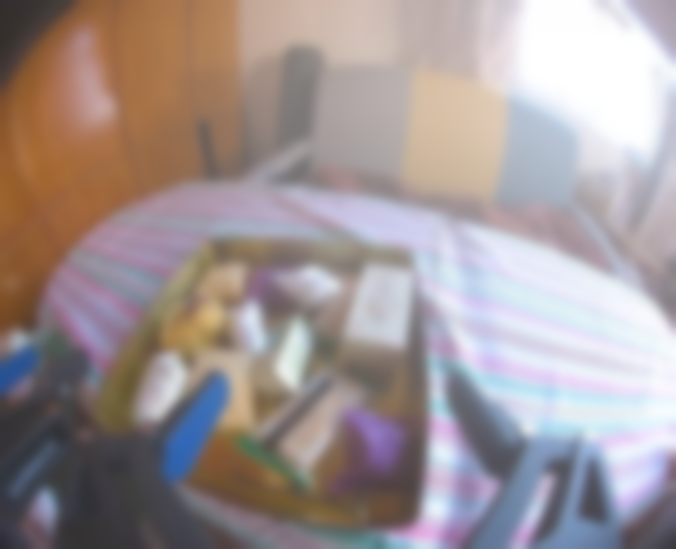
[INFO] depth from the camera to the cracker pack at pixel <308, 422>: 16.9 centimeters.
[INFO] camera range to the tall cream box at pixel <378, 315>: 21.7 centimeters.
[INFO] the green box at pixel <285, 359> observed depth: 19.4 centimeters.
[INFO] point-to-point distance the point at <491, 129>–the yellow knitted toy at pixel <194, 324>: 105.1 centimeters.
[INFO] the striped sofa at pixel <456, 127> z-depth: 72.2 centimeters.
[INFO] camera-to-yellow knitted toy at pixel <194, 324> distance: 21.9 centimeters.
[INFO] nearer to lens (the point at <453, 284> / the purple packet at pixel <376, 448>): The purple packet at pixel <376, 448>.
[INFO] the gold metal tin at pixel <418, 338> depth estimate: 21.3 centimeters.
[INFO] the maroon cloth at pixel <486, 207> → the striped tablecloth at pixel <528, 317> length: 27.1 centimeters.
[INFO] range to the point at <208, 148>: 94.0 centimeters.
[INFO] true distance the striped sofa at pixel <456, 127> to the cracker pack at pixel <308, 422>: 100.0 centimeters.
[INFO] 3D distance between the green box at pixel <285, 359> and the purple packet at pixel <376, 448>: 9.5 centimeters.
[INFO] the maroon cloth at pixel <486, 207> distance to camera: 44.8 centimeters.
